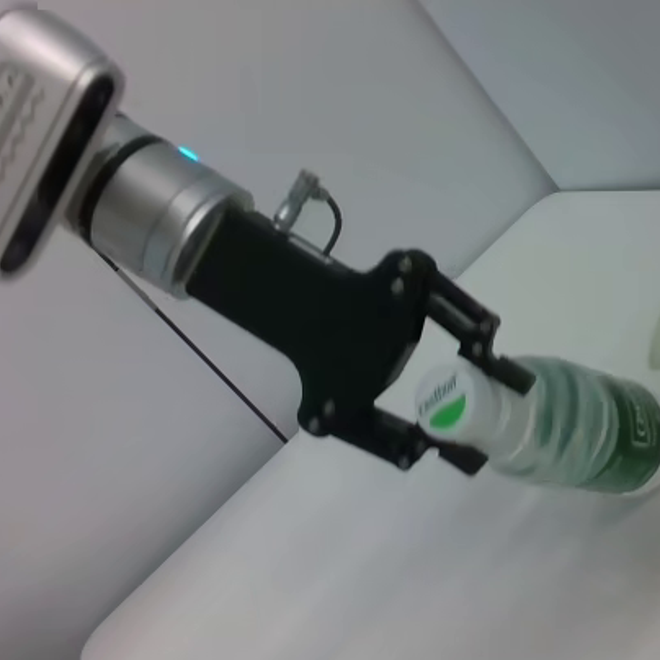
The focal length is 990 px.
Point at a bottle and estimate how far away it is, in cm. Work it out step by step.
Pixel: (577, 428)
Edges: (536, 482), (554, 359)
Apparent span = sqrt((554 - 536)^2 + (482 - 359)^2) = 124 px
Physical span: about 5.7 cm
Depth = focal length * physical span / apparent span = 990 * 5.7 / 124 = 45.5 cm
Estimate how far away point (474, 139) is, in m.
0.960
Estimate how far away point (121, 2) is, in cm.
82.4
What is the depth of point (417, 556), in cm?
62.5
